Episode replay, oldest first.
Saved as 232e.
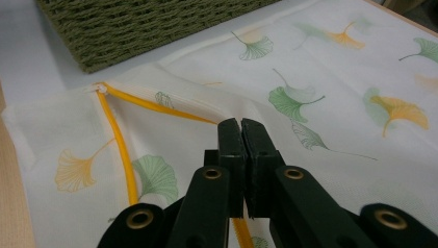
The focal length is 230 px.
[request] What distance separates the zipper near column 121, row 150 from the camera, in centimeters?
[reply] 20.6
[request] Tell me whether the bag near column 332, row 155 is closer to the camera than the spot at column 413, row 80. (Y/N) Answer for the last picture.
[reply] Y
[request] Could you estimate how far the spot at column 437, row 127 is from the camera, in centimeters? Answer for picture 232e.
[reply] 22.1
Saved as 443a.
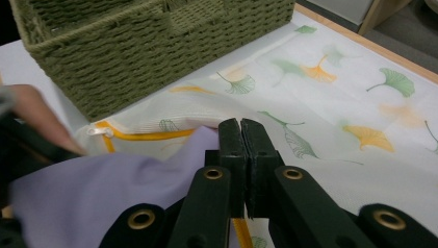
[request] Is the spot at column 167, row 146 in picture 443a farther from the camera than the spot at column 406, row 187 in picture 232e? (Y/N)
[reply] Y
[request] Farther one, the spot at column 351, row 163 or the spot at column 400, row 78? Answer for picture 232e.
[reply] spot at column 400, row 78
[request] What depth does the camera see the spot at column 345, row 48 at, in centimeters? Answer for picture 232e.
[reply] 28.8
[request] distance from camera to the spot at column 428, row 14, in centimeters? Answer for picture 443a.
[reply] 129.9
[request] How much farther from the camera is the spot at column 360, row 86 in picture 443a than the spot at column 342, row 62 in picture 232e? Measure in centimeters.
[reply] 4.1
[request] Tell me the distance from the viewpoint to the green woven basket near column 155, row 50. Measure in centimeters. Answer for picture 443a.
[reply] 28.7
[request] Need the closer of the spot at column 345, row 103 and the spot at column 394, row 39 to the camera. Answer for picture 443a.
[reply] spot at column 345, row 103
